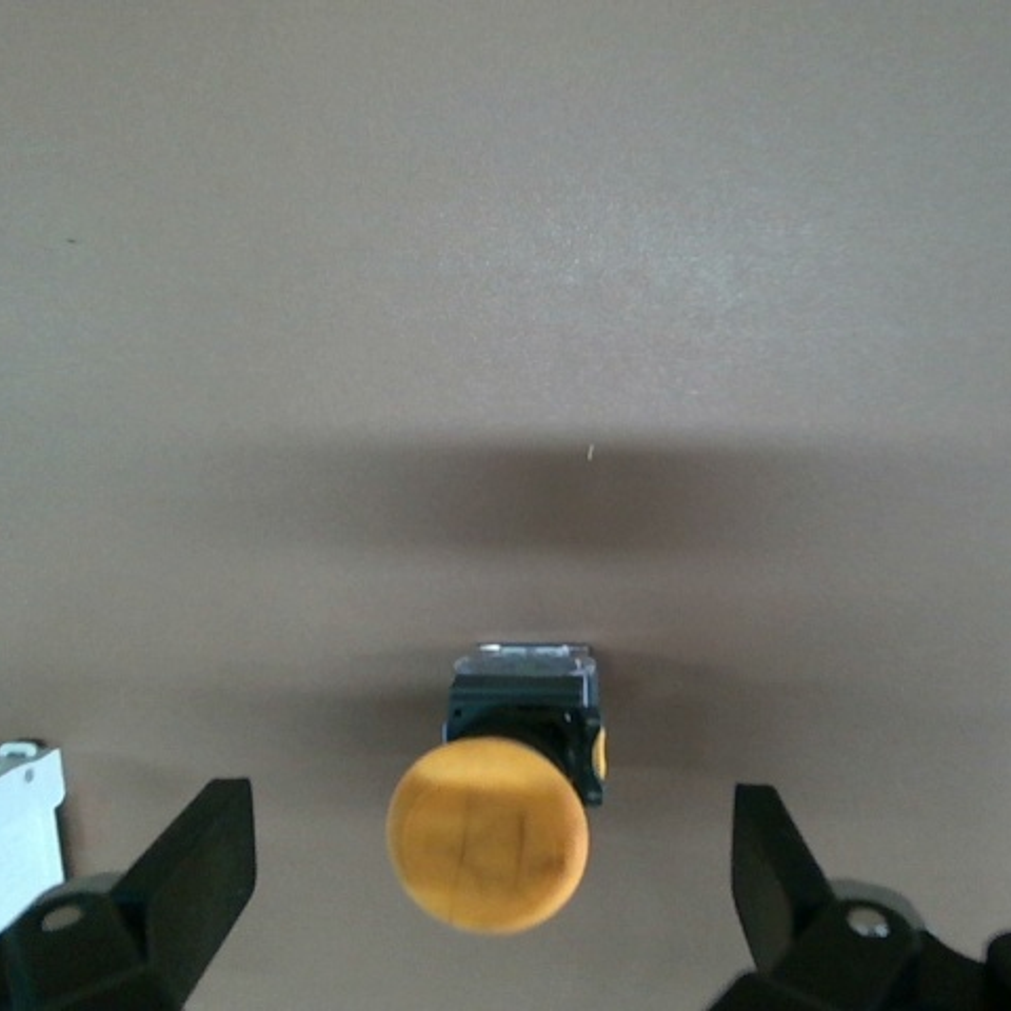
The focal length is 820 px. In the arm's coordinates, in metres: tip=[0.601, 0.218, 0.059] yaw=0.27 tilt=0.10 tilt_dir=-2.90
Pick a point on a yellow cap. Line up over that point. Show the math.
Yellow cap: at (487, 822)
Where the gripper would land: (501, 805)
Gap right in the image ≈ -0.001 m
Gap up in the image ≈ 0.004 m
Image right, in the arm's axes = (cos(yaw), sin(yaw)) = (cos(0.27), sin(0.27)) = (0.964, 0.267)
Image up, in the arm's axes = (-sin(yaw), cos(yaw)) = (-0.267, 0.964)
Move = gap right * image right + gap up * image up = -0.001 * (0.964, 0.267) + 0.004 * (-0.267, 0.964) = (-0.002, 0.004) m
Goal = tip + move = (0.601, 0.218) + (-0.002, 0.004) = (0.599, 0.222) m
Length of the move = sqrt((-0.002)^2 + 0.004^2) = 0.004 m
Lined up already (within 0.02 m)? 0.004 < 0.02, so yes
